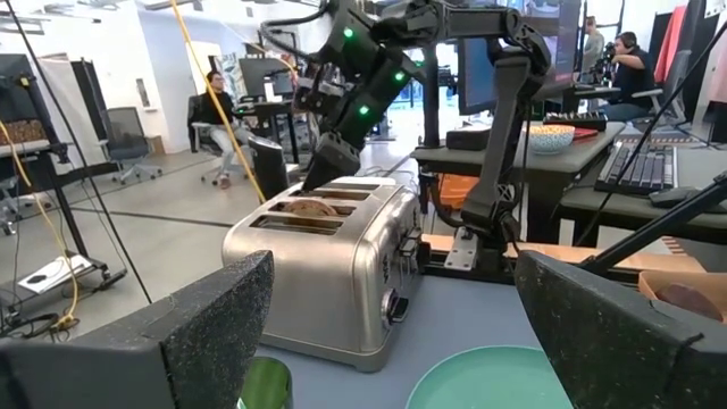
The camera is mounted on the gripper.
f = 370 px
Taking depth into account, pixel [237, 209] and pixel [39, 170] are 165.0 cm apart.
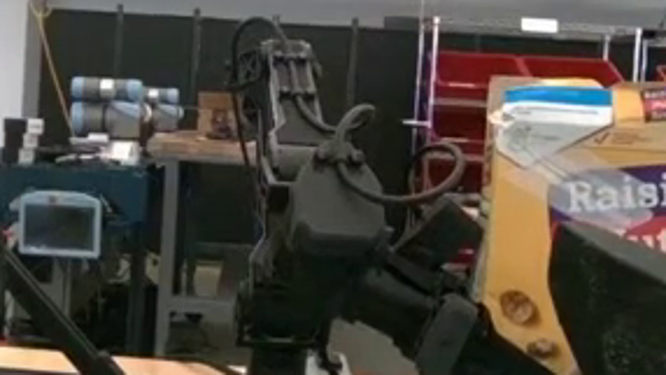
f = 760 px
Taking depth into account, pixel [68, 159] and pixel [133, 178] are 31.1 cm apart.
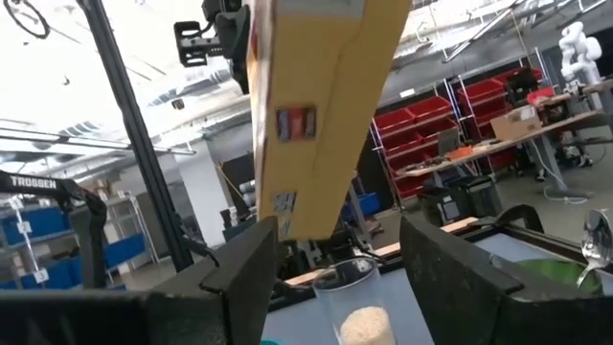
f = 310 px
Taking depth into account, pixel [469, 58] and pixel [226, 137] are 394.5 cm apart.
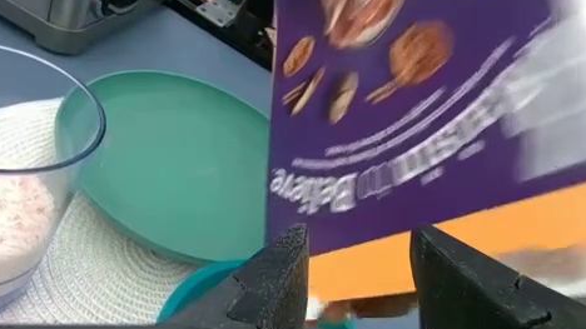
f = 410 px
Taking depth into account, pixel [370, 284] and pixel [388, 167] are 5.7 cm apart.
